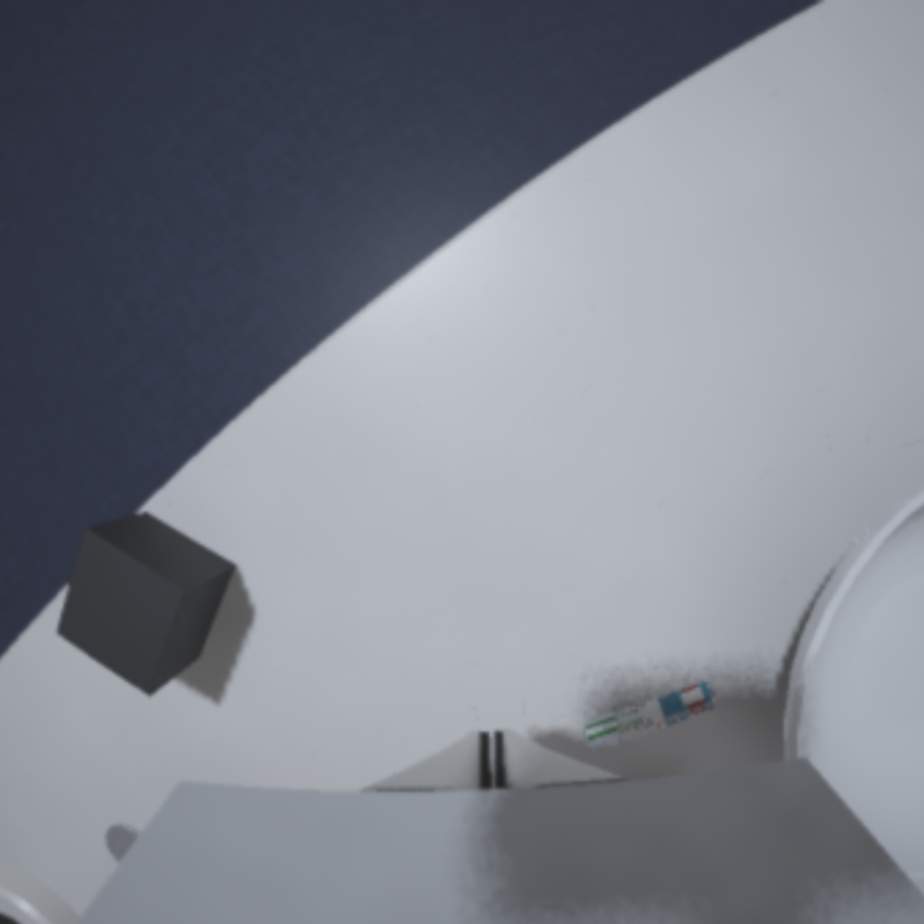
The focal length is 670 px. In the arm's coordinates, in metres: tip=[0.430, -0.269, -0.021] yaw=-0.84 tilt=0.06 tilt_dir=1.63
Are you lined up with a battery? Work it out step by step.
Battery: at (650, 716)
Spot straight below the gripper: (497, 652)
Error right in the picture ≈ 0.049 m
Error up in the picture ≈ -0.021 m
Picture right, in the arm's axes = (cos(yaw), sin(yaw)) = (cos(-0.84), sin(-0.84)) = (0.667, -0.745)
Picture up, in the arm's axes = (-sin(yaw), cos(yaw)) = (0.745, 0.667)
Move = error right × picture right + error up × picture up = 0.049 × (0.667, -0.745) + (-0.021) × (0.745, 0.667) = (0.017, -0.051) m
Goal = tip + move = (0.430, -0.269) + (0.017, -0.051) = (0.447, -0.320) m
Length of the move = √(0.017² + (-0.051)²) = 0.054 m
Lined up (within 0.02 m)? 0.054 ≥ 0.02, so no
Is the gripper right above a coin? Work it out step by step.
Coin: at (119, 840)
Spot straight below the gripper: (497, 652)
Error right in the picture ≈ -0.165 m
Error up in the picture ≈ -0.091 m
Picture right, in the arm's axes = (cos(yaw), sin(yaw)) = (cos(-0.84), sin(-0.84)) = (0.667, -0.745)
Picture up, in the arm's axes = (-sin(yaw), cos(yaw)) = (0.745, 0.667)
Move = error right × picture right + error up × picture up = -0.165 × (0.667, -0.745) + (-0.091) × (0.745, 0.667) = (-0.178, 0.062) m
Goal = tip + move = (0.430, -0.269) + (-0.178, 0.062) = (0.252, -0.207) m
Length of the move = √((-0.178)² + 0.062²) = 0.188 m
Lined up (within 0.02 m)? 0.188 ≥ 0.02, so no
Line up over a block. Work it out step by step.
Block: at (144, 598)
Spot straight below the gripper: (497, 652)
Error right in the picture ≈ -0.102 m
Error up in the picture ≈ 0.030 m
Picture right, in the arm's axes = (cos(yaw), sin(yaw)) = (cos(-0.84), sin(-0.84)) = (0.667, -0.745)
Picture up, in the arm's axes = (-sin(yaw), cos(yaw)) = (0.745, 0.667)
Move = error right × picture right + error up × picture up = -0.102 × (0.667, -0.745) + 0.030 × (0.745, 0.667) = (-0.046, 0.096) m
Goal = tip + move = (0.430, -0.269) + (-0.046, 0.096) = (0.384, -0.173) m
Length of the move = √((-0.046)² + 0.096²) = 0.106 m
Lined up already (within 0.02 m)? 0.106 ≥ 0.02, so no
